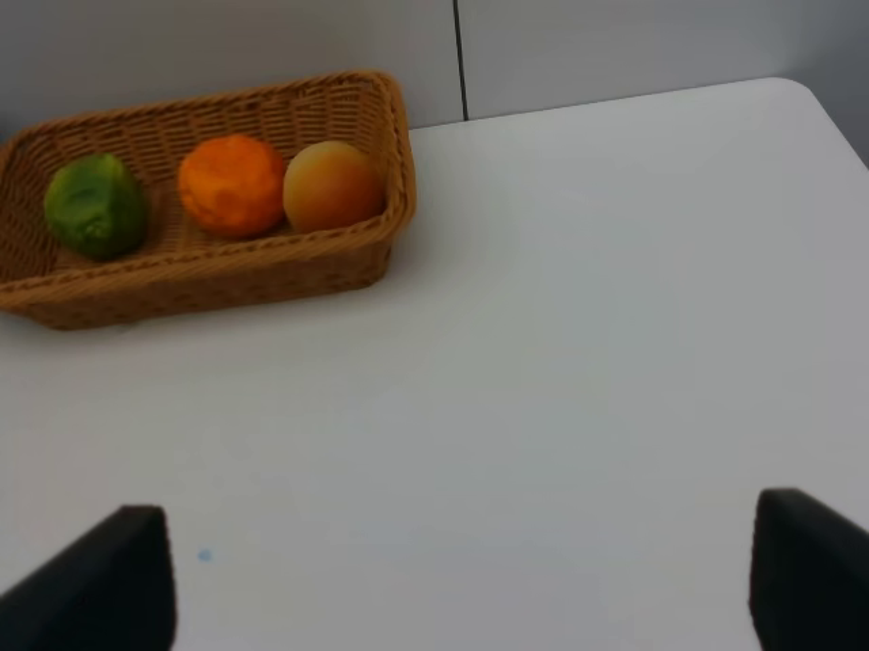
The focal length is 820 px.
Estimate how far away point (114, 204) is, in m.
0.552
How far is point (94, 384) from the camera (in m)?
0.526
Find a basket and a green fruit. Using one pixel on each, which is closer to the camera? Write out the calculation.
Basket: pixel (185, 270), depth ≈ 48.9 cm
Green fruit: pixel (95, 200), depth ≈ 54.6 cm
Comparison: 48.9 < 54.6
Closer to the camera: basket
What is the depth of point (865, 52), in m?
0.655
